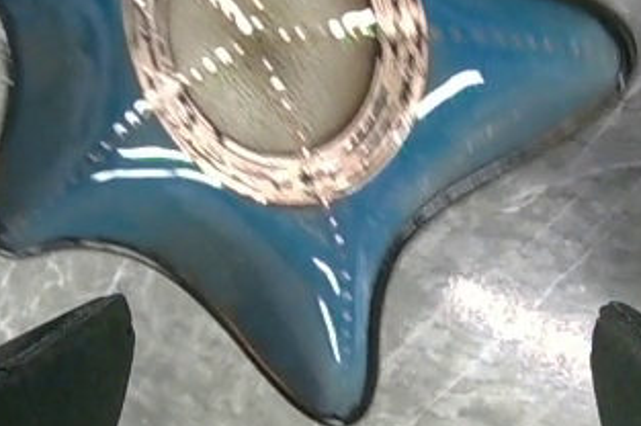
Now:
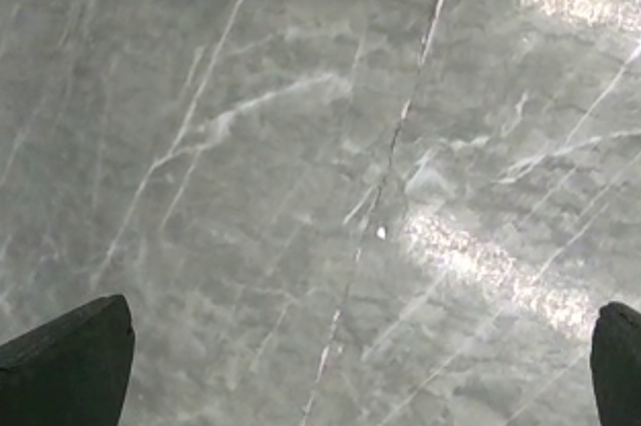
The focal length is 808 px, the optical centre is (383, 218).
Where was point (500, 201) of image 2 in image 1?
[504, 229]
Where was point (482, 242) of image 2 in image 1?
[486, 268]
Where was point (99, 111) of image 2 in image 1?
hidden
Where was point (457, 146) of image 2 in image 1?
hidden
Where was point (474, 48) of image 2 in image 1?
hidden
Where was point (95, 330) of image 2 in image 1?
on the gripper
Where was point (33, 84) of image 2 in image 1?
hidden
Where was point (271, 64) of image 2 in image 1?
hidden
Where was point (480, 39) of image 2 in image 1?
hidden
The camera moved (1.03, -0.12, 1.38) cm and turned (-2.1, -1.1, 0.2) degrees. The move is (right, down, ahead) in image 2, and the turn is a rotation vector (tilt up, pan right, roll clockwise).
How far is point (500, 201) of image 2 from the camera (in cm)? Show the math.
Same point in image 1: (504, 229)
Lens distortion: small
Corrected for the turn = (504, 229) rotated by (2.1, 1.1, -0.2) degrees = (520, 199)
Shift in x = 520 − 500 = 20 px
Pixels from centre = 520 − 383 = 137 px
Depth = (focal length × move right − pixels from centre × move ahead) ÷ shift = (808 × 1.03 − 137 × 1.38) ÷ 20 = (832.24 − 189.06) ÷ 20 = 643.18 ÷ 20 = 32.2 cm
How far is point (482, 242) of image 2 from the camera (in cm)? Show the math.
Same point in image 1: (486, 268)
Lens distortion: small
Corrected for the turn = (486, 268) rotated by (2.1, 1.1, -0.2) degrees = (502, 238)
Shift in x = 502 − 482 = 20 px
Pixels from centre = 502 − 383 = 119 px
Depth = (focal length × move right − pixels from centre × move ahead) ÷ shift = (808 × 1.03 − 119 × 1.38) ÷ 20 = (832.24 − 164.22) ÷ 20 = 668.02 ÷ 20 = 33.4 cm
